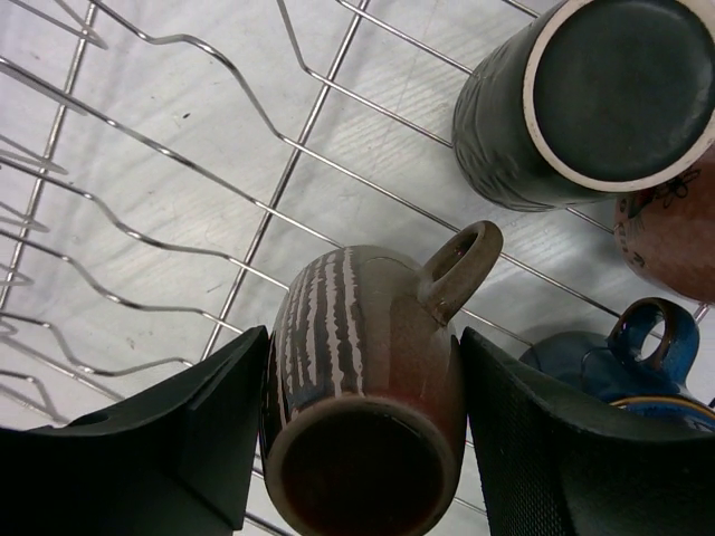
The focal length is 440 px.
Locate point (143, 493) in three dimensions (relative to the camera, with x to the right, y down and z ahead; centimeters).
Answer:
(-3.3, 3.3, 6.5)

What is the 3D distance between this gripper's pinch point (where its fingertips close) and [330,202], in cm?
9.1

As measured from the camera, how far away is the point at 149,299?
242 millimetres

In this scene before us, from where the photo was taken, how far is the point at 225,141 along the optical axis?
21.9 centimetres

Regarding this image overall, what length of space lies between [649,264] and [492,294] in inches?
2.91

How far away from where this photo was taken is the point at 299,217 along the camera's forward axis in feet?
0.735

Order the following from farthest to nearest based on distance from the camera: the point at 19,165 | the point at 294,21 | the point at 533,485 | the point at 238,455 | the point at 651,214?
the point at 19,165
the point at 294,21
the point at 651,214
the point at 238,455
the point at 533,485

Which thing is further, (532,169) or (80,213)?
(80,213)

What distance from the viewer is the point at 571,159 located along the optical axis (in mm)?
107

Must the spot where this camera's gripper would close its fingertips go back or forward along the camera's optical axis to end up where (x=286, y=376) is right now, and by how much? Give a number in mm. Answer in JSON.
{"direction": "back", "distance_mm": 43}

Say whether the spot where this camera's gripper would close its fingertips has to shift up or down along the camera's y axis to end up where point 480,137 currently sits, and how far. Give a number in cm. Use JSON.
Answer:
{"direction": "up", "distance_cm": 6.2}

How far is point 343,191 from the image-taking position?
0.718 ft

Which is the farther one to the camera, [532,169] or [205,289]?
[205,289]

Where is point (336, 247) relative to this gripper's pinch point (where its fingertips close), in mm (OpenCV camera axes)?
(-14, -32, 76)

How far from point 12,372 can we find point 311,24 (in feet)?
0.866

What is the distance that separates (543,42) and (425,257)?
0.422 feet

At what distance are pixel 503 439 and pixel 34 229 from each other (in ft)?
0.860

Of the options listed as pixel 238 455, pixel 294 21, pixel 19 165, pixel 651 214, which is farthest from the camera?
pixel 19 165

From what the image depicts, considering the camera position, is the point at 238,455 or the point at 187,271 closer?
the point at 238,455

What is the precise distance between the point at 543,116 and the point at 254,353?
0.098 meters

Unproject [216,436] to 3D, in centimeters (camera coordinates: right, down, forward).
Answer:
(-3.2, 3.4, 9.3)

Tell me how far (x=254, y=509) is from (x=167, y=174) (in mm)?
203

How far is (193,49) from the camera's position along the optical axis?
8.30 inches

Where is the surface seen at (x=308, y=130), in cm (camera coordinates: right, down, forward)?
(-2.8, -7.0, 21.3)

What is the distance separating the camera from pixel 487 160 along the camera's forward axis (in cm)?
14.3

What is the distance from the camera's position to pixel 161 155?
0.224 meters

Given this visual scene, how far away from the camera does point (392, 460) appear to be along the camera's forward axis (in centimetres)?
10.5
